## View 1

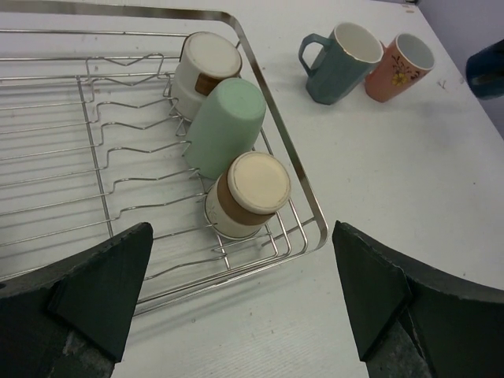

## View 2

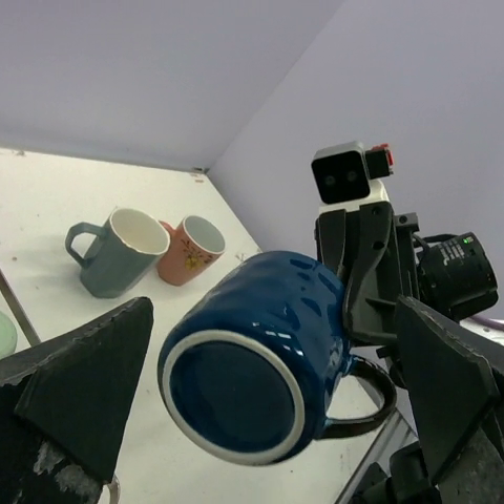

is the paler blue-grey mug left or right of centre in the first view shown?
right

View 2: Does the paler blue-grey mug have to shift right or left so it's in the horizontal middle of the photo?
right

